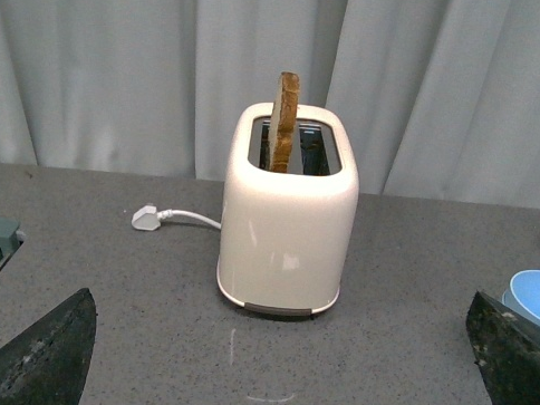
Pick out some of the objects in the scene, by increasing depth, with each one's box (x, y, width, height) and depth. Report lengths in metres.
brown bread slice: [269, 73, 31, 100], 0.398 m
white toaster: [216, 103, 142, 213], 0.417 m
white power plug: [132, 204, 89, 27], 0.600 m

